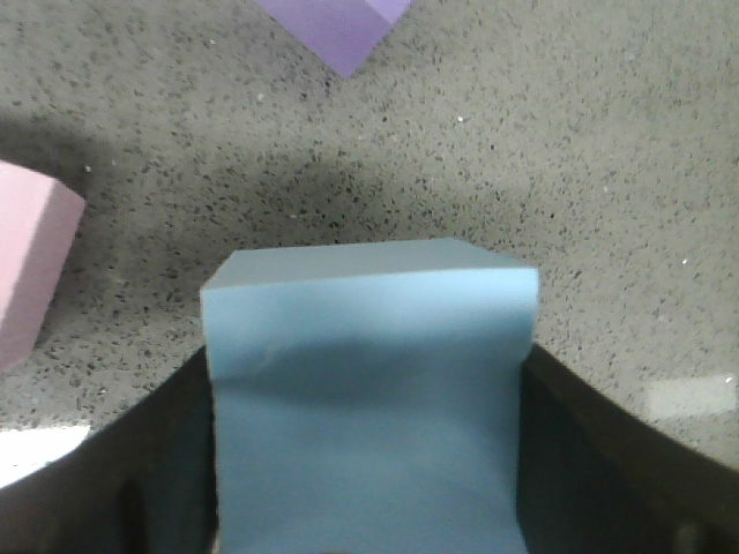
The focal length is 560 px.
The z-distance from the camera to the spot at [225, 47] is 23.4 cm.
Of the two, the spot at [427, 119] and the spot at [111, 336], the one nearest the camera is the spot at [111, 336].
Of the spot at [300, 312] and the spot at [200, 237], nearest the camera position is the spot at [300, 312].
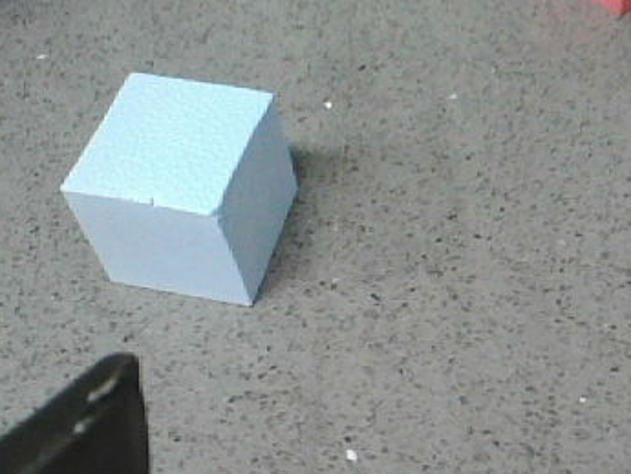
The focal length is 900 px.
The z-distance from the camera to the spot at [185, 46] is 45.3 cm.
Of the two, the spot at [567, 48] and the spot at [116, 471], the one nearest the camera is the spot at [116, 471].
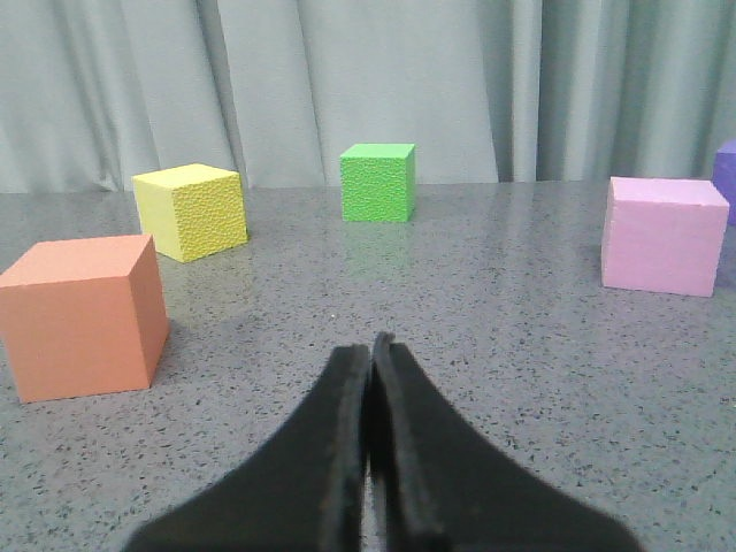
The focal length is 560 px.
The z-distance from the camera to the spot at [375, 121] is 62.6 cm.
